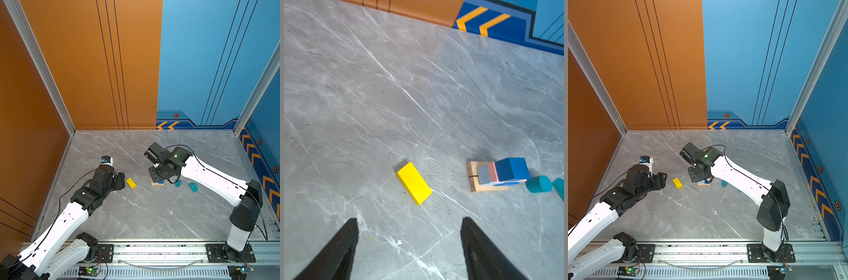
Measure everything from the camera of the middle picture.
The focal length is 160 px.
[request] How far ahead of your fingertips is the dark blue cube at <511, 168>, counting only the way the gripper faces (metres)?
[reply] Around 0.121m forward.
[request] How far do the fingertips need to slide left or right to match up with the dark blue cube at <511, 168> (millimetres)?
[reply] 149mm right, more or less.
